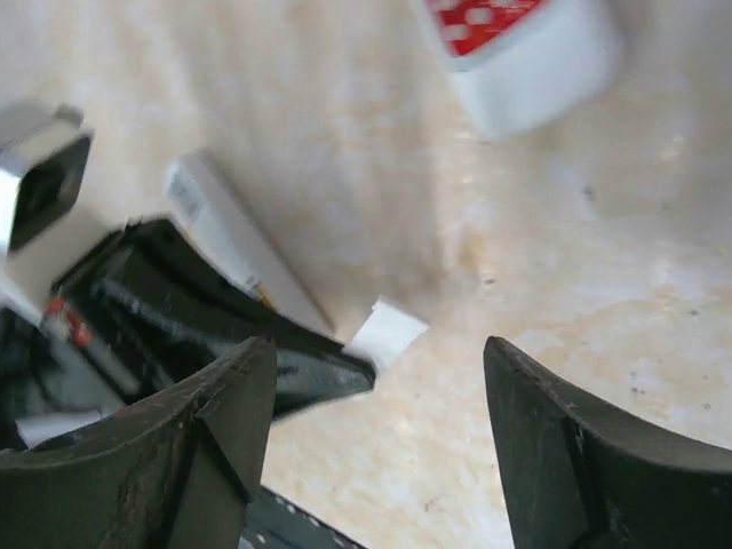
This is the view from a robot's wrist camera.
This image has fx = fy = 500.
Query: What is the depth value of the spot at pixel (659, 74)?
Result: Approximately 145 mm.
Query: Order the spot at pixel (337, 129) and the spot at pixel (582, 318) by distance to the camera: which is closest?
Result: The spot at pixel (582, 318) is nearer.
Query: If I'm looking through this camera, how far away is the spot at pixel (546, 256)?
Result: Its depth is about 194 mm.
Query: What's the z-distance of the spot at pixel (289, 81) from the camera?
Result: Looks like 247 mm.
